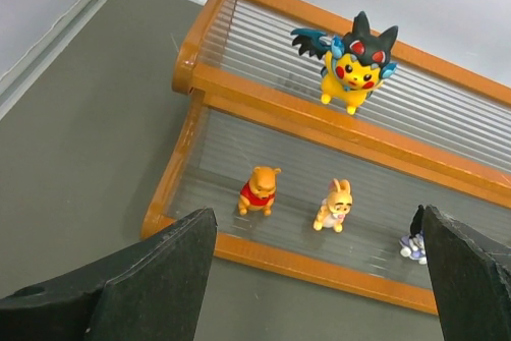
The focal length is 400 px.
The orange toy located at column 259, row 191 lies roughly 20cm from the fingertips.
